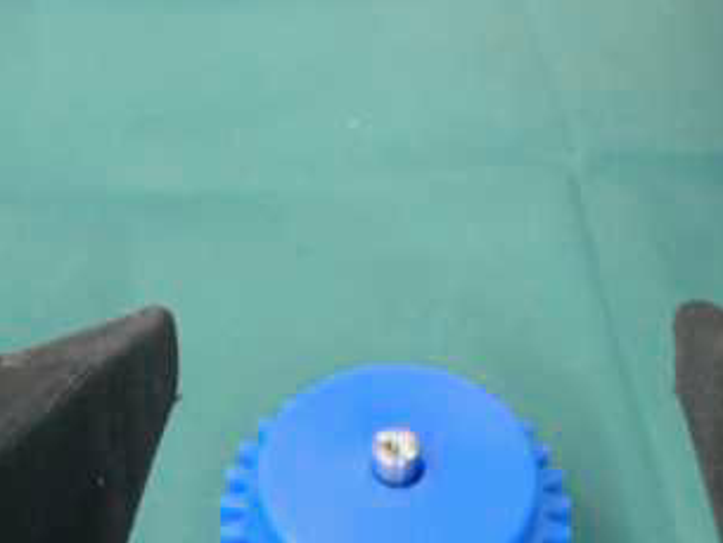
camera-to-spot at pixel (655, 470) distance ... 43 centimetres
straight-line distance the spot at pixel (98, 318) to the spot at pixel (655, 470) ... 17 centimetres
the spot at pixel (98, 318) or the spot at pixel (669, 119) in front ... the spot at pixel (98, 318)
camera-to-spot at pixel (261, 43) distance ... 56 centimetres
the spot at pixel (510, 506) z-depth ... 38 centimetres
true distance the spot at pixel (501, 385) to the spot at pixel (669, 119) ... 14 centimetres
